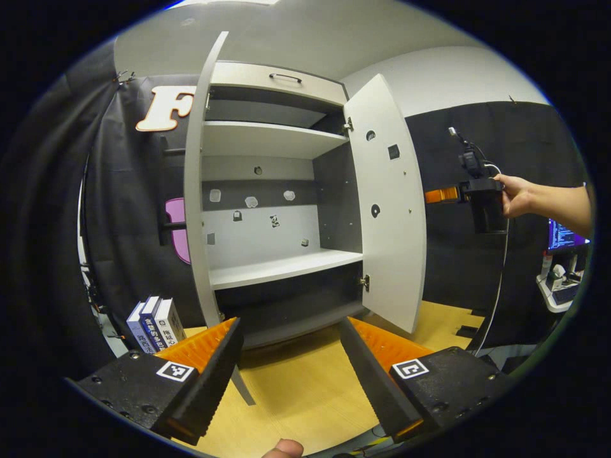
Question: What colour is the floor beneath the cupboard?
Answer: The floor is a yellowish tan colour.

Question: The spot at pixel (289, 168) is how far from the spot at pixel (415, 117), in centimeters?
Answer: My estimate is 108 cm.

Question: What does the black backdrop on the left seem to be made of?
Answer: It seems to be made of fabric, hanging like a curtain.

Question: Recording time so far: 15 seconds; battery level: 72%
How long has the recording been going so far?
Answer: The recording has been going for 15 seconds.

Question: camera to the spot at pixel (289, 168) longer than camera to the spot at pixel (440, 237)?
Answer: no

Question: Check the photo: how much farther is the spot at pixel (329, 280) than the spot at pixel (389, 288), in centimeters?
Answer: 29 cm.

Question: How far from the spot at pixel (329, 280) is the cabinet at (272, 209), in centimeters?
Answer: It's about 40 cm.

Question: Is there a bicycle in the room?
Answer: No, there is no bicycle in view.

